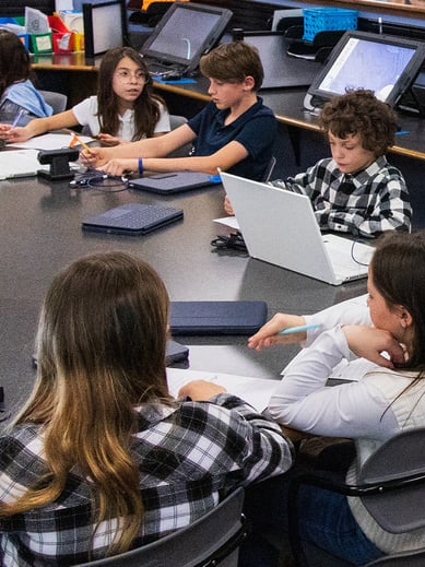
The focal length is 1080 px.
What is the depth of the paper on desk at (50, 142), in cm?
391.2
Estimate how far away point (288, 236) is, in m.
2.461
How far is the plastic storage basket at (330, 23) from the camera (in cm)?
519.1
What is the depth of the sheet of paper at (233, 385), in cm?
192.0
